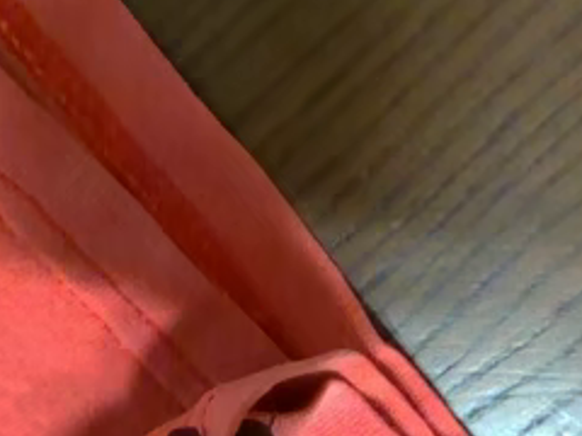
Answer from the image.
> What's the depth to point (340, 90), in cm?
It's roughly 11.5 centimetres from the lens.
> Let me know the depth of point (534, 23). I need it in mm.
I'd estimate 112 millimetres.
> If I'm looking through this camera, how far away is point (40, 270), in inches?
Its depth is about 4.8 inches.
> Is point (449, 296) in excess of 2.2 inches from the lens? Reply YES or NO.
YES
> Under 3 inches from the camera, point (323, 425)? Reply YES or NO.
NO
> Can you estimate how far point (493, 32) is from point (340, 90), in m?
I'd say 0.022 metres.
